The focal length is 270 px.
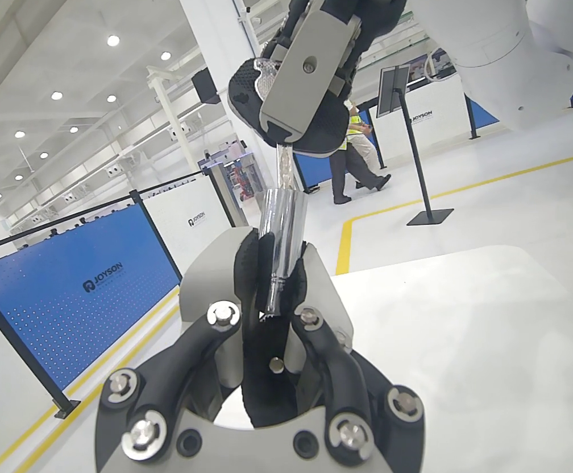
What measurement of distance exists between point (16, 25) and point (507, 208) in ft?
19.743

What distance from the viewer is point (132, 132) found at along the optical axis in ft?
17.430

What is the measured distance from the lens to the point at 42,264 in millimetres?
1659

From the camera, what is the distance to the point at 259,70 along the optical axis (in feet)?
0.410

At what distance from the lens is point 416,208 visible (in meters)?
2.772

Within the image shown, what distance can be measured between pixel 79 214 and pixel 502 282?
2.561m

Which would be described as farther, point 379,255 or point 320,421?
point 379,255

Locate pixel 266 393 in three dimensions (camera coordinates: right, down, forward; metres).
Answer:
(-0.007, 0.062, 0.104)

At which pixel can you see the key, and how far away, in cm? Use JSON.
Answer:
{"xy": [286, 165], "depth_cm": 12.4}

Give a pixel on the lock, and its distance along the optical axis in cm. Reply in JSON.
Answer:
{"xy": [281, 231], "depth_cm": 11.4}

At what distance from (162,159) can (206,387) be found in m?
6.051

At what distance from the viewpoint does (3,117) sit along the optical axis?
3958 millimetres

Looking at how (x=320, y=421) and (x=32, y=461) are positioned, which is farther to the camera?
(x=32, y=461)

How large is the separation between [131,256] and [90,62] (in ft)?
13.231

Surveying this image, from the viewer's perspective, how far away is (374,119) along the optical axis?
4.873 m

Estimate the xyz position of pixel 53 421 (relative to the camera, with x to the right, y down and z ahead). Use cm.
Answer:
(-151.3, 121.1, 145.9)

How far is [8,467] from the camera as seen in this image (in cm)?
114.9

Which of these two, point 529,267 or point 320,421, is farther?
point 529,267

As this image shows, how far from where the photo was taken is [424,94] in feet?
15.170
